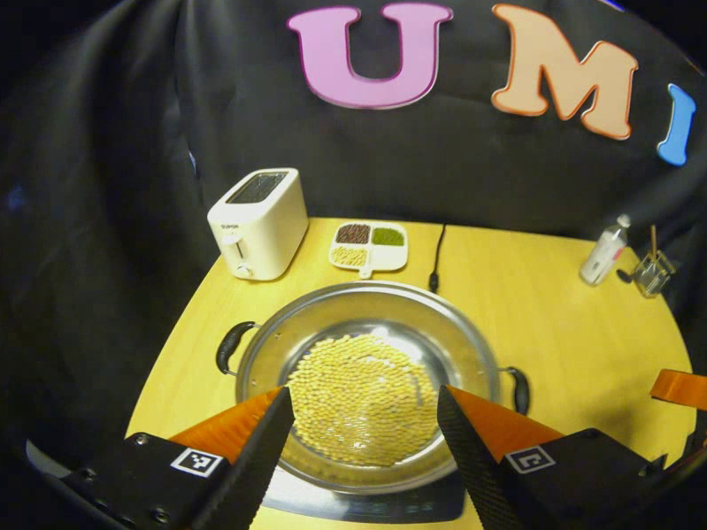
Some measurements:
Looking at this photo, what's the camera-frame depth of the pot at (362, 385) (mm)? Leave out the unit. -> 305
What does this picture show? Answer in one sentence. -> A two-fingered gripper is held over a wide metal pan of yellow beans on a wooden table, with a white toaster and a few other items behind it.
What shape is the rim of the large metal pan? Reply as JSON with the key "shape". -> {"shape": "round"}
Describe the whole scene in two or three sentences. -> A light wooden table stands in front of black fabric decorated with large colorful letters. On it are a shiny two-handled pan holding yellow beans, a white toaster, a white divided dish of beans, a black cable, a bottle and a small clear container. The black and orange fingers of a gripper reach in from the bottom of the view.
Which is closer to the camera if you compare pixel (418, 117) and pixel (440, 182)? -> pixel (418, 117)
